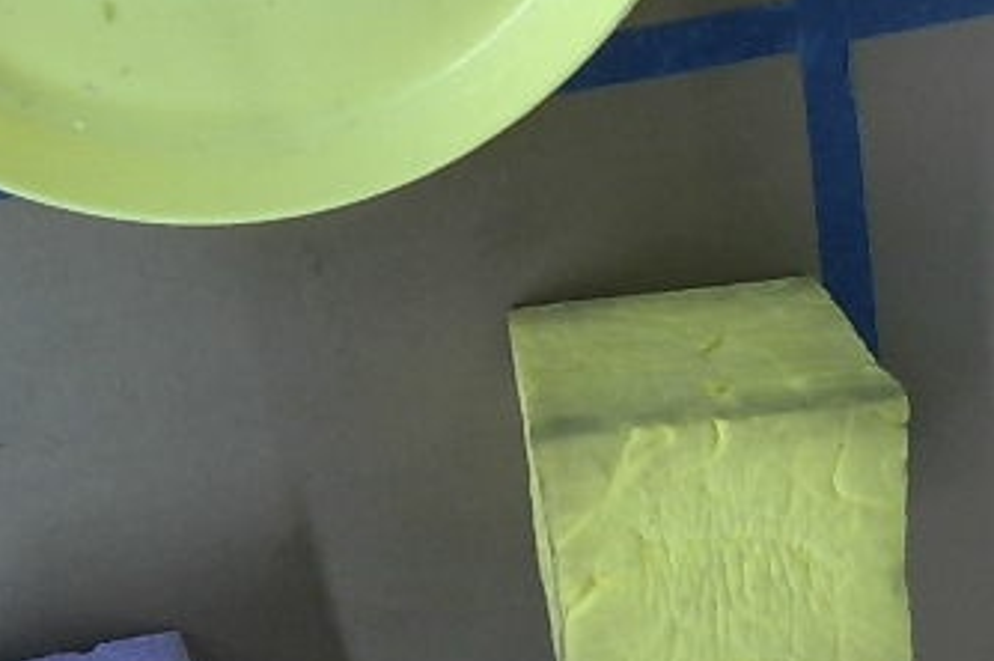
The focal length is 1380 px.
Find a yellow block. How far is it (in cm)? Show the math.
Position in the image: (718, 427)
Endpoints: (538, 529), (904, 484)
Span in the image = √((904 − 538)² + (529 − 484)²) = 369 px
True span ≈ 6.0 cm
Depth = focal length × true span ÷ span in the image = 1380 × 6.0 ÷ 369 = 22.4 cm
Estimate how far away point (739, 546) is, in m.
0.226
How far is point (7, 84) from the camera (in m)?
0.247
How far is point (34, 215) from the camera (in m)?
0.261
